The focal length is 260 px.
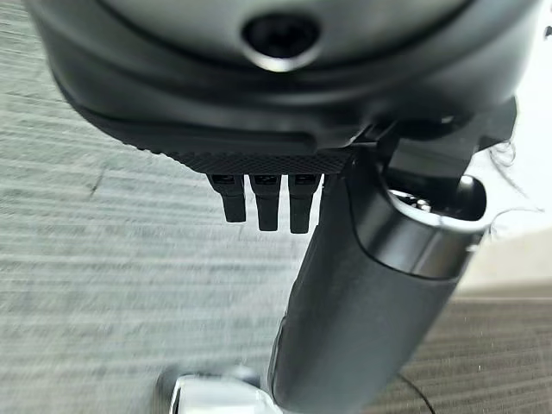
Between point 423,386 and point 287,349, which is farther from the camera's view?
point 423,386

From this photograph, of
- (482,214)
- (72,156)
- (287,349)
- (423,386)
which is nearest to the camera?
(482,214)

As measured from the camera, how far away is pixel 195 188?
61.9 cm

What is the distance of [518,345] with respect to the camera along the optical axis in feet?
2.560

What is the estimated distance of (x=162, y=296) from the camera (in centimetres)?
54.8

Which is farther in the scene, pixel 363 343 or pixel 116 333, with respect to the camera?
pixel 116 333

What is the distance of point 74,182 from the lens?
1.819ft

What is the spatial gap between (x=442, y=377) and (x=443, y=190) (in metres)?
0.843

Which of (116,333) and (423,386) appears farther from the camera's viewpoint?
(423,386)

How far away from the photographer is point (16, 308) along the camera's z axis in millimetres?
478

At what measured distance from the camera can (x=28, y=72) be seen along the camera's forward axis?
0.577m

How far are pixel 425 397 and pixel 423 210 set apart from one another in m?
0.816

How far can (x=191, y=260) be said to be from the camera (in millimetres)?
580

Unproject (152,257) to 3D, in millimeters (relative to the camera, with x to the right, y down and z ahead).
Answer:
(-292, 87, 560)

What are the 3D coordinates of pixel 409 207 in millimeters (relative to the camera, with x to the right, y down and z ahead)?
(29, -2, 62)

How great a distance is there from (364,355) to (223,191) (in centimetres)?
9.7

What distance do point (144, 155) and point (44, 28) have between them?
0.644 meters

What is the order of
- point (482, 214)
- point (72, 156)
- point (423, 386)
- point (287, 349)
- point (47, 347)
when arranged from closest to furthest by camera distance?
point (482, 214), point (287, 349), point (47, 347), point (72, 156), point (423, 386)

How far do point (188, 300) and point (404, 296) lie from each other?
570 mm

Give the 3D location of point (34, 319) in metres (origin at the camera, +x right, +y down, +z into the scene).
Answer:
(-0.476, 0.193, 0.481)

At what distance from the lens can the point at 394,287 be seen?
0.069 m

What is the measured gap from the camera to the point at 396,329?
0.245 feet

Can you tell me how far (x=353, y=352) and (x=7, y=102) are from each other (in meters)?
0.839
